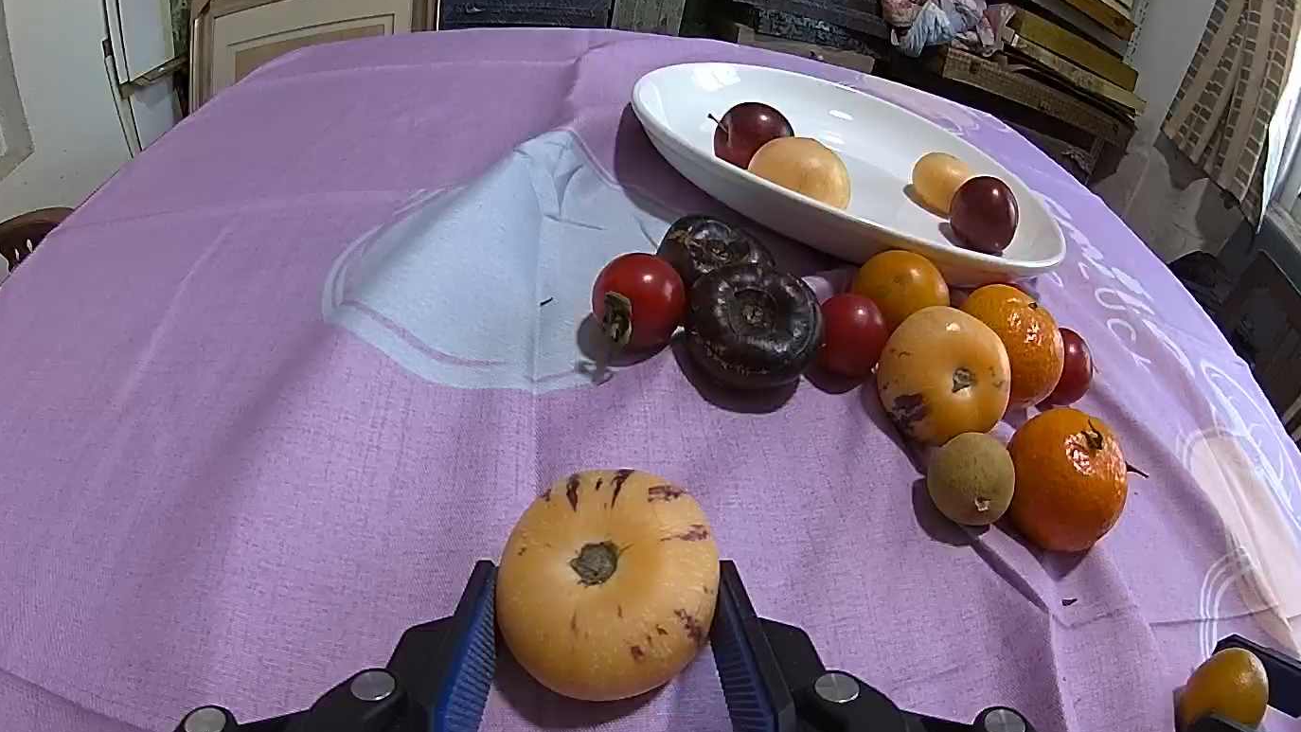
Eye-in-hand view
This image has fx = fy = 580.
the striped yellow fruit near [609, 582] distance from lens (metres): 0.102
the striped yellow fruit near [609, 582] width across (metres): 0.041
